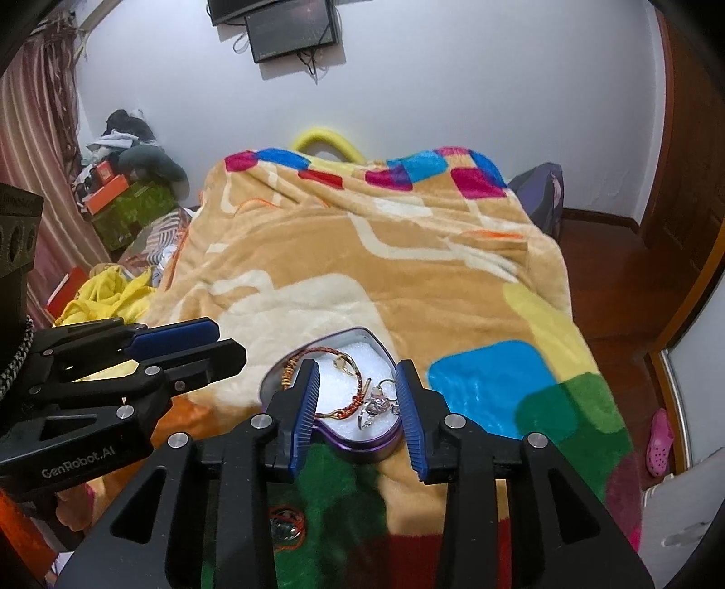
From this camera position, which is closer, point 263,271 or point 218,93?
point 263,271

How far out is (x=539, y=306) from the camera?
24.4cm

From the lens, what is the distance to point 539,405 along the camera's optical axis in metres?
0.169

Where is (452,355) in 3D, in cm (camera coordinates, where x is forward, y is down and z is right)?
(21.9, 4.6, 8.2)

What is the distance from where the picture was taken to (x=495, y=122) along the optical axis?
102.6 cm

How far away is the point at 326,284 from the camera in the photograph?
0.296 metres

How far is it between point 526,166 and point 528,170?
26 millimetres

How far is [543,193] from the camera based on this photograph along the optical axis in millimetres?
994

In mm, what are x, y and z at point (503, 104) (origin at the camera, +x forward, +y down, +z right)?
(948, -926, 712)

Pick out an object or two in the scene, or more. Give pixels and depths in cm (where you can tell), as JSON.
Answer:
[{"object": "wooden floor", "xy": [635, 290]}, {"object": "red braided bracelet", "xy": [353, 406]}, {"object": "bed", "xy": [385, 254], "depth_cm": 31.0}, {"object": "pink shoe", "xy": [659, 442]}]

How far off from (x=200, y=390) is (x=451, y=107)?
1406 millimetres

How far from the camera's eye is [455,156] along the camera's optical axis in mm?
585

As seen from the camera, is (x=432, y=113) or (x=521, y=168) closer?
(x=432, y=113)

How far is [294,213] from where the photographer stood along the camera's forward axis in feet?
1.215

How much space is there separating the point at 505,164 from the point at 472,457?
60.58 inches

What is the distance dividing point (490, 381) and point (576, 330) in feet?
0.456

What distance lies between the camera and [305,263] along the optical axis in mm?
312

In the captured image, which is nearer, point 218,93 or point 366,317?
point 366,317
